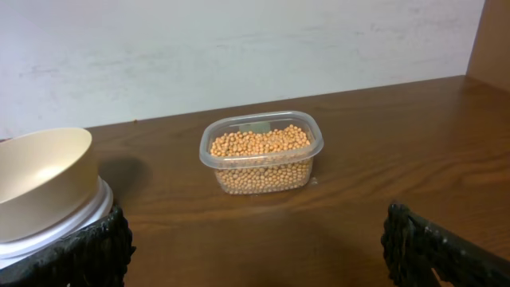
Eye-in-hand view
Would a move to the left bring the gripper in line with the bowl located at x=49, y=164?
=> Yep
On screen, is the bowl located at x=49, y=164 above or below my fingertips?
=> Above
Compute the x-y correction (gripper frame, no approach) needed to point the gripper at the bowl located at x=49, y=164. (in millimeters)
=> 298 millimetres to the left / 114 millimetres down
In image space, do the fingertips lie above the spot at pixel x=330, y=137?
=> Nope
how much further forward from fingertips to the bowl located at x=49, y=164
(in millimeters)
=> 252 millimetres
